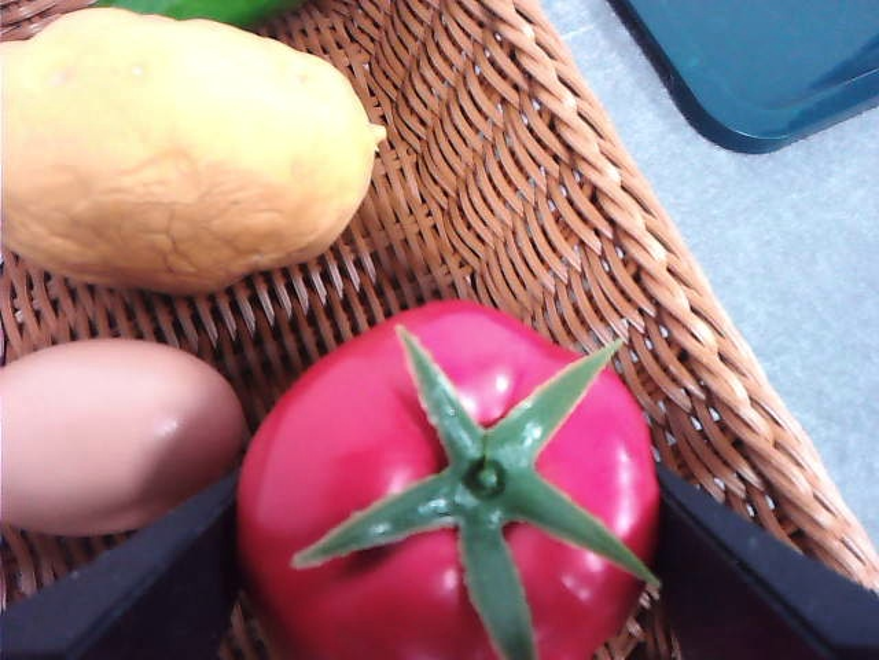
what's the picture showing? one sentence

A gripper is positioned around a red tomato in a woven basket, next to an egg and a wrinkled yellow item.

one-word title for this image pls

Produce

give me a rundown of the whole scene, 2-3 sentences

A wicker basket holds a red tomato with a green star-shaped top, a brown egg and a lumpy yellow item, with a bit of something green at the top edge. Dark gripper fingers sit on either side of the tomato. Outside the basket there's a pale blue-grey surface with a dark teal object in the top right corner.

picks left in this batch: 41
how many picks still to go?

41 picks

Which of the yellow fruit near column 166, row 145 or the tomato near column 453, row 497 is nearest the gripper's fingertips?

tomato

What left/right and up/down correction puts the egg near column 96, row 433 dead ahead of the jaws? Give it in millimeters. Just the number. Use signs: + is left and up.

[76, 3]

